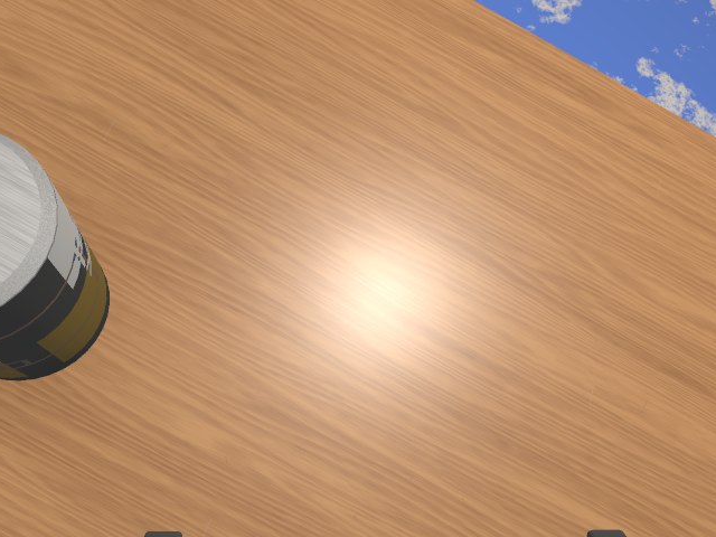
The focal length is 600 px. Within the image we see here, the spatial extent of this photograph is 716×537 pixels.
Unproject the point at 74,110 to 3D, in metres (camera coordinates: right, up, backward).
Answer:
(-0.158, 0.088, -0.330)

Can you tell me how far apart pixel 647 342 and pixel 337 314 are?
0.188 m

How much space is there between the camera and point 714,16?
5.287 ft

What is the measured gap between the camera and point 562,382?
1.107 feet

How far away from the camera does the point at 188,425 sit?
289 mm

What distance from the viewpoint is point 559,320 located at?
1.148 feet

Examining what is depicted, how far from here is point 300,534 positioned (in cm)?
28.3

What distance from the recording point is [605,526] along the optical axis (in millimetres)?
316

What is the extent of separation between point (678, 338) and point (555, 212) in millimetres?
105

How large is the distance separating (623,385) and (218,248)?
0.242m

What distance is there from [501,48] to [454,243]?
0.502 ft

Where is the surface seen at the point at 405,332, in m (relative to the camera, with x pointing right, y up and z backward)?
(0.026, -0.035, -0.328)

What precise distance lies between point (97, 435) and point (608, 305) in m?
0.290

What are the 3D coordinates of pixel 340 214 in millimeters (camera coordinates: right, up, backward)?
(-10, 31, -343)

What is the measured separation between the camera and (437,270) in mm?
344

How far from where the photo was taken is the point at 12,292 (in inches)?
7.51

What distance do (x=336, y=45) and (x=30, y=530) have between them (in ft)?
1.028

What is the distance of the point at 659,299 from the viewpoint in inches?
14.54
